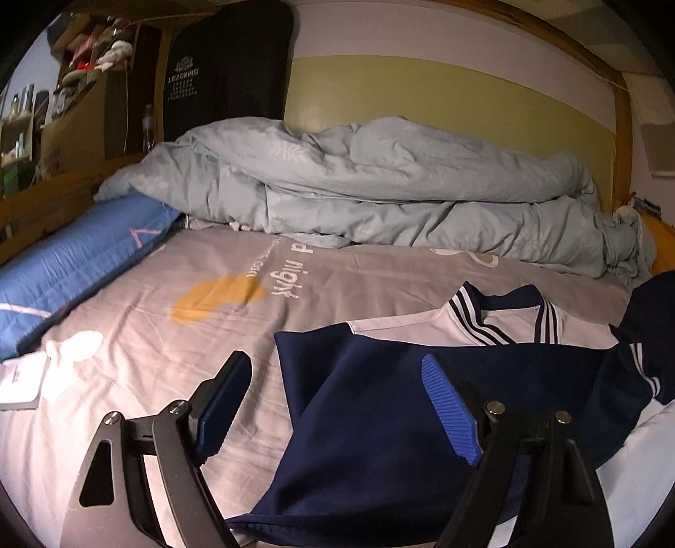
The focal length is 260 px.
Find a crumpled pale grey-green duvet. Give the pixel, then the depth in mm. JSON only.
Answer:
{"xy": [359, 186], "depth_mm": 453}

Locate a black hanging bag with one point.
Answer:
(228, 63)

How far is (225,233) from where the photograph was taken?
1.838 feet

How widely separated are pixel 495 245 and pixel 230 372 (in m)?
0.513

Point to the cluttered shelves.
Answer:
(85, 63)

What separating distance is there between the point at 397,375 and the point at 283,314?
0.160 m

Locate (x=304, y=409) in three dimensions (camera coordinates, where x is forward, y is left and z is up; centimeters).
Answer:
(19.1, 2.6, -10.1)

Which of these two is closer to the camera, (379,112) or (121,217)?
(121,217)

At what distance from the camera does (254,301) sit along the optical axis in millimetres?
331

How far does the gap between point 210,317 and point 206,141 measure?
0.489 metres

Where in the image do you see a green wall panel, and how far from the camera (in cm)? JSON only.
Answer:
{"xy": [443, 97], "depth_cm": 64.1}

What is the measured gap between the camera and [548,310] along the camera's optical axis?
28.8cm

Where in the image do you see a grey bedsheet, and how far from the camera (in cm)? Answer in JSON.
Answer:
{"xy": [169, 329], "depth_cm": 26.5}

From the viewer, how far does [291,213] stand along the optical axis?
0.502 meters

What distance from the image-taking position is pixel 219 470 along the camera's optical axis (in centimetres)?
13.5

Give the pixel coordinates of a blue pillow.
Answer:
(68, 270)

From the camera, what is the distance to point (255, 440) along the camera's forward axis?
167mm

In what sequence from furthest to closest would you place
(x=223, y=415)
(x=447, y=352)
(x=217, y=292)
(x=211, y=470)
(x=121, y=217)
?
1. (x=121, y=217)
2. (x=217, y=292)
3. (x=447, y=352)
4. (x=211, y=470)
5. (x=223, y=415)

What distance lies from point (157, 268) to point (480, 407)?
1.740 ft

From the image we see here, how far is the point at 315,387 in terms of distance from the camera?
8.31 inches

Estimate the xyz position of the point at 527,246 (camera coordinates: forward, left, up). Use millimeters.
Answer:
(427, -395, 78)

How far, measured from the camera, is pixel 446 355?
0.242 m

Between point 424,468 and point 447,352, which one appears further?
point 447,352
